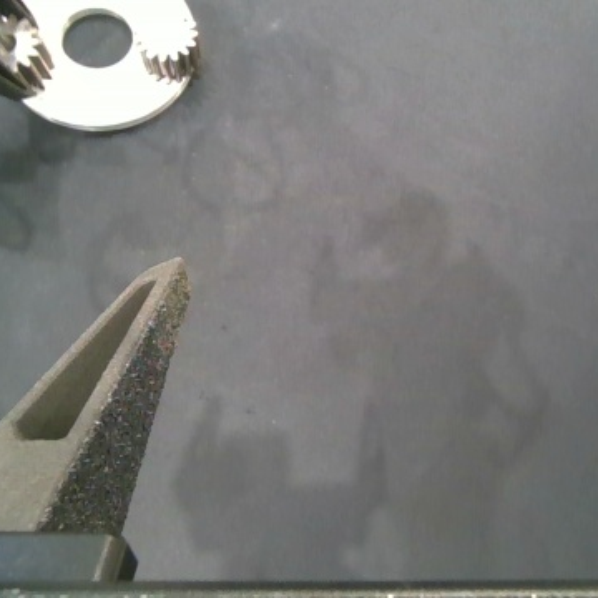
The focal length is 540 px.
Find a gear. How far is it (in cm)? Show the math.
Location: (170, 60)
Edge pixels: (146, 67), (197, 42)
Apparent size = √((197 - 146)² + (67 - 42)²) = 57 px
Real size ≈ 3.9 cm
Distance = focal length · real size / apparent size = 540 · 3.9 / 57 = 36.9 cm
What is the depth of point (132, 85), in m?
0.379
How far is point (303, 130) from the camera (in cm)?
39.9
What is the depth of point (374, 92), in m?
0.414
